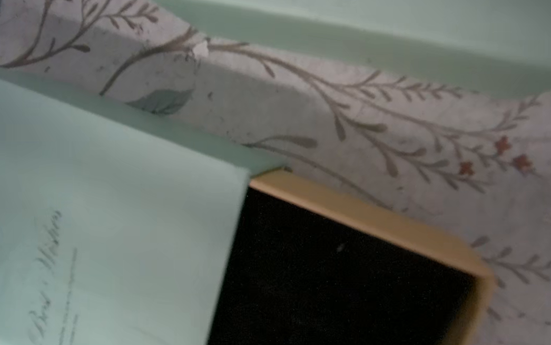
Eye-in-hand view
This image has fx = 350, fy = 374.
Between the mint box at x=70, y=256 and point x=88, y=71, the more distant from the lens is point x=88, y=71.
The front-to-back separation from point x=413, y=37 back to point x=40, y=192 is 2.7 centimetres.
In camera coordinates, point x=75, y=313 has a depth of 9.4 centimetres.
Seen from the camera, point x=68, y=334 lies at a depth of 9.5 centimetres.
